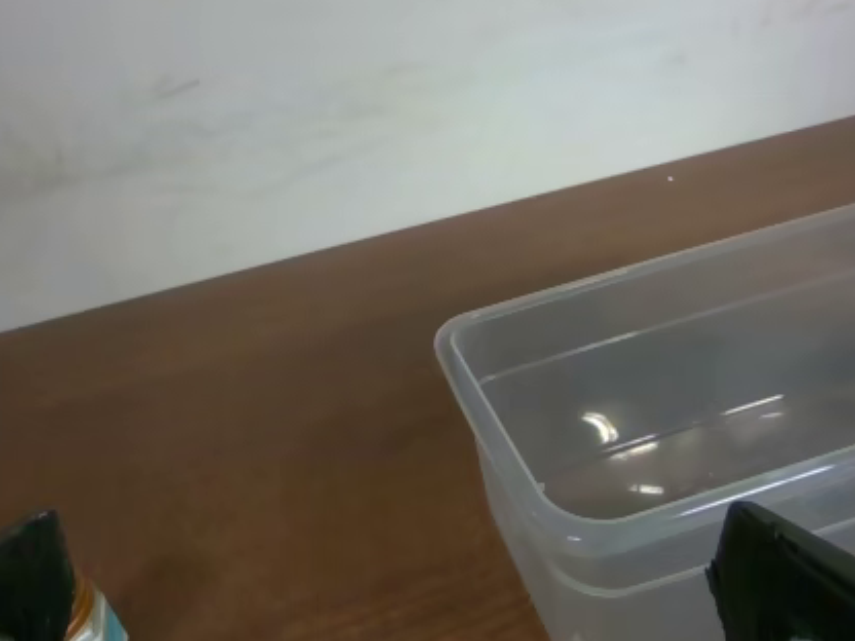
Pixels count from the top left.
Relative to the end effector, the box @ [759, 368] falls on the right.
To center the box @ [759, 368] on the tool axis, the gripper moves 185 millimetres right and 106 millimetres down.
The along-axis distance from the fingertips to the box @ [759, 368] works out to 221 millimetres.
